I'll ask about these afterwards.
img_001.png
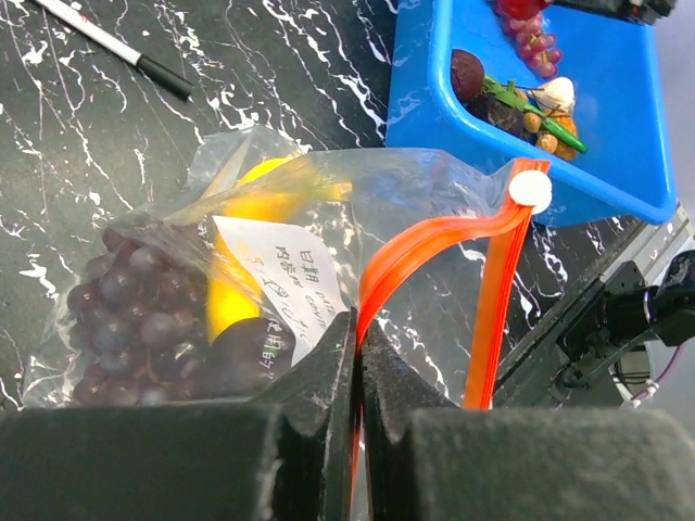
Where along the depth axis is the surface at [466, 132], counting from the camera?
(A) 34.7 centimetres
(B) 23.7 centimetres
A
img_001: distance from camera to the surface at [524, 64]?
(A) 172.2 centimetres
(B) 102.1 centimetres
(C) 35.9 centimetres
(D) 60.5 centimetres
D
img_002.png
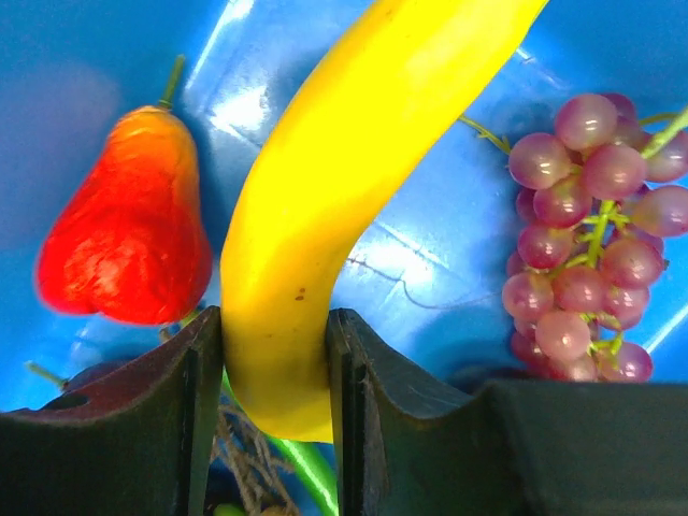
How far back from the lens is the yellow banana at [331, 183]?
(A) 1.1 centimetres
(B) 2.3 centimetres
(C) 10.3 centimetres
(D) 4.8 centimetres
C
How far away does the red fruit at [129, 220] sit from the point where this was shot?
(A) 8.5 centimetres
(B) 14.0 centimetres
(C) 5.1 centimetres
B
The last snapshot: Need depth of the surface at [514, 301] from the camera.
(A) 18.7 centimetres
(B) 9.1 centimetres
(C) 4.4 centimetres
A
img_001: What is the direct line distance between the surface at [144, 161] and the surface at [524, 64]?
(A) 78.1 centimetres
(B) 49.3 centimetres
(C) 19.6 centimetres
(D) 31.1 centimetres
B
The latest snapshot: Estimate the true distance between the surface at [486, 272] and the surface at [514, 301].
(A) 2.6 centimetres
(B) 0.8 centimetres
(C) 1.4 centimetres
A
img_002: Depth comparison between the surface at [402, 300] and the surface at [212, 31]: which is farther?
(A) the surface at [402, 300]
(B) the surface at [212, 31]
A
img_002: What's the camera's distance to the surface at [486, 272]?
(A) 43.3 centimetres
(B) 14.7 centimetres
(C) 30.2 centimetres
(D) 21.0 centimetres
D
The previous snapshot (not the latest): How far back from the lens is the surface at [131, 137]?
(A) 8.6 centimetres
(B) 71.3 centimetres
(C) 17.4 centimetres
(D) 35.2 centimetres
D
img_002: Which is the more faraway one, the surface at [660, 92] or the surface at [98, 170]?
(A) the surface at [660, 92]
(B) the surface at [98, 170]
A
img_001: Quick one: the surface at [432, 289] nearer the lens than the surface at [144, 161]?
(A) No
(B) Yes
A
